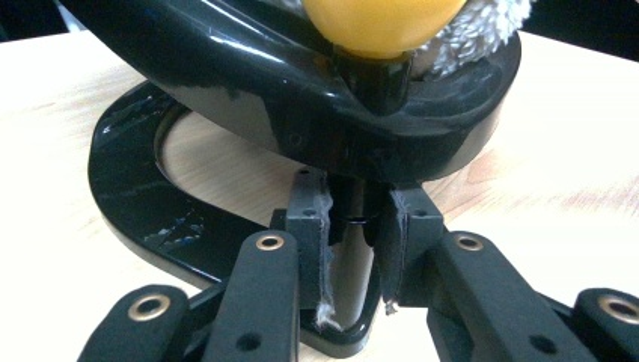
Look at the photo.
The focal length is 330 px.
**Question:** which one closer to camera, point (338, 62) or point (77, 76)?
**Answer:** Point (338, 62).

**Question:** Order point (440, 103) and point (140, 196) by distance to the camera: which is closest?
**Answer:** Point (440, 103).

**Question:** I'd like the distance from the camera to point (91, 302).
**Answer:** 14.8 cm.

**Question:** Point (564, 148) is how far from point (440, 103)?
**Answer:** 21.8 cm.

**Question:** Tell me whether point (165, 59) is closer to the camera than point (564, 148). Write 1 for yes and 0 for no.
**Answer:** 1

